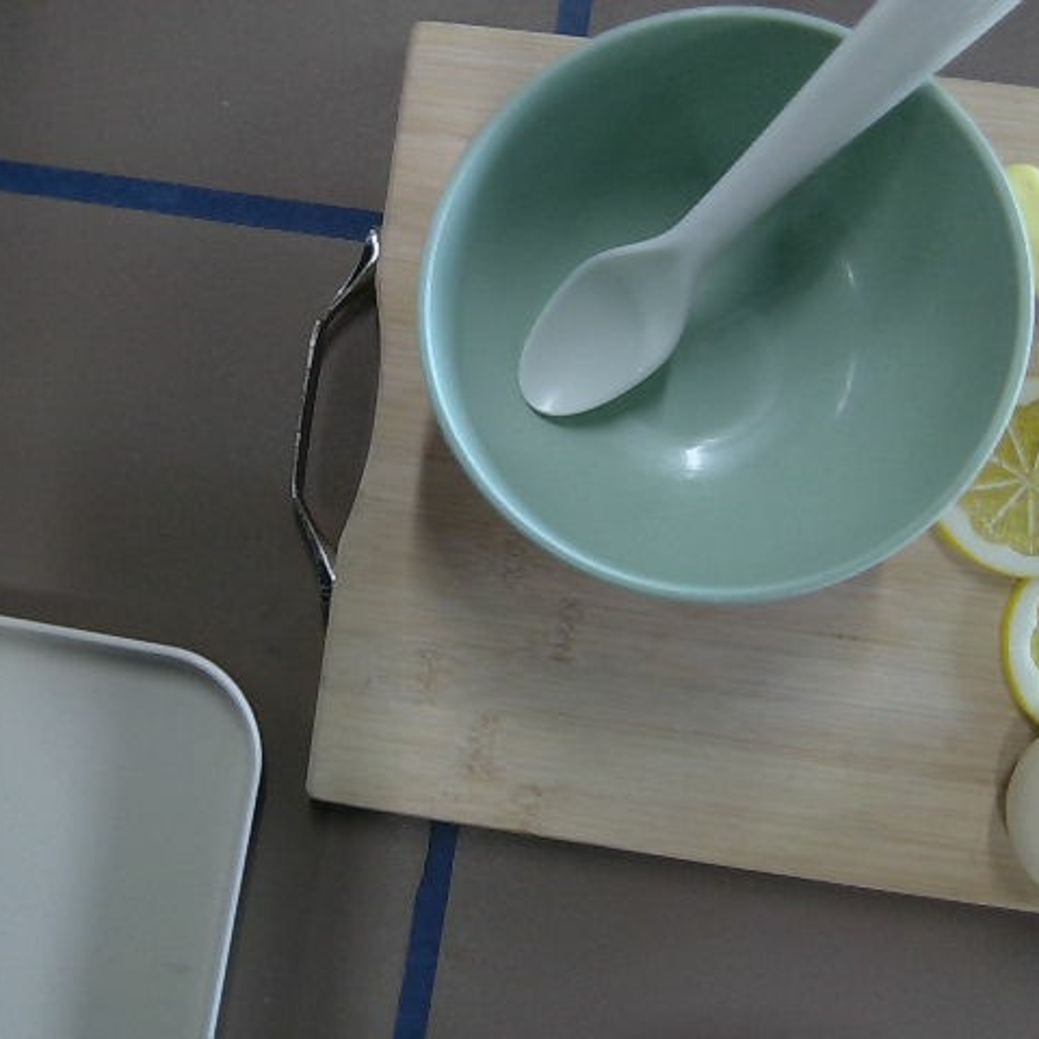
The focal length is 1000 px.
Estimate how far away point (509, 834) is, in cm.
31.3
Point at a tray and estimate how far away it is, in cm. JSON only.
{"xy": [1, 810], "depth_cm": 32.4}
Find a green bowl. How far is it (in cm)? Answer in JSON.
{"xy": [830, 405], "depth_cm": 26.2}
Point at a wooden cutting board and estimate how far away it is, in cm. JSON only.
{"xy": [834, 734], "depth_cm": 29.6}
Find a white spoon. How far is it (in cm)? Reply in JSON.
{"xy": [613, 323], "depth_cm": 26.5}
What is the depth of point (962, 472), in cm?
22.2
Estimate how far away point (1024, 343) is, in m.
0.220
